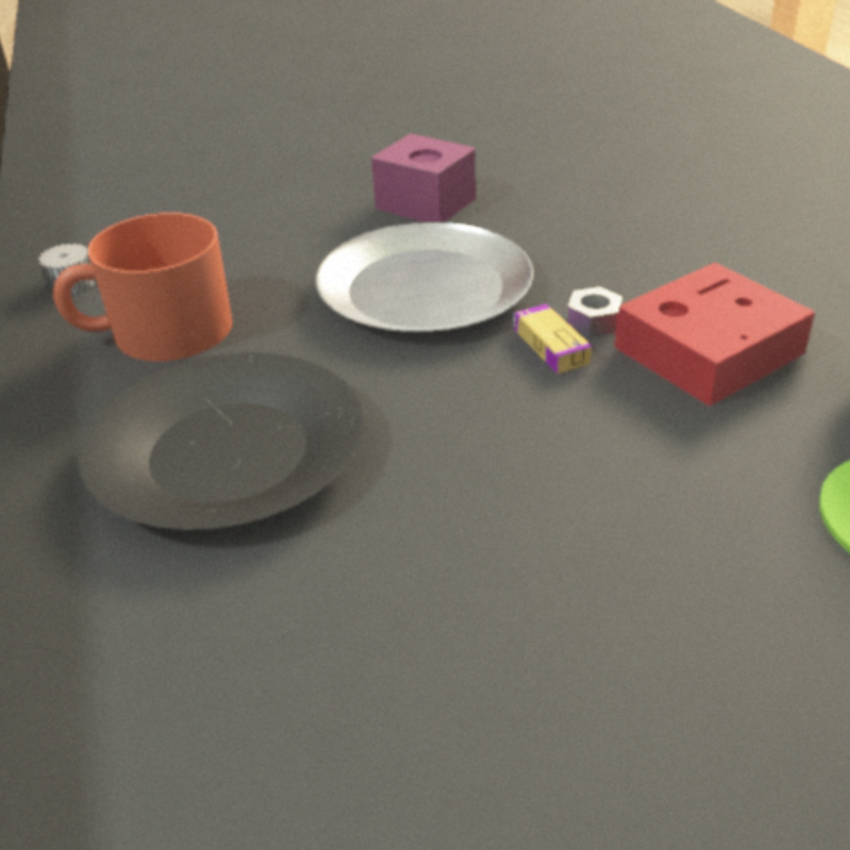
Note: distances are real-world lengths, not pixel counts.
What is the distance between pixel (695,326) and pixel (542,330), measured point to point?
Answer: 9.5 cm
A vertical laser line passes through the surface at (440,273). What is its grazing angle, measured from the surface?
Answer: 90°
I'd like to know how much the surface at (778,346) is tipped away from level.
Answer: 90°
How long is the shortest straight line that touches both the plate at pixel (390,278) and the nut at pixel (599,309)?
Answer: 3.1 cm
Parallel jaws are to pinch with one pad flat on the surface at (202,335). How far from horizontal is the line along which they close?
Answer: 2°
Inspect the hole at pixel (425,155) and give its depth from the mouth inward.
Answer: 0.5 cm
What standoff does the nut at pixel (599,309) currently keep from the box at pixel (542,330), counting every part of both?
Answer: 0.9 cm
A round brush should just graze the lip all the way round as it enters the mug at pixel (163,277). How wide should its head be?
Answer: 7.7 cm
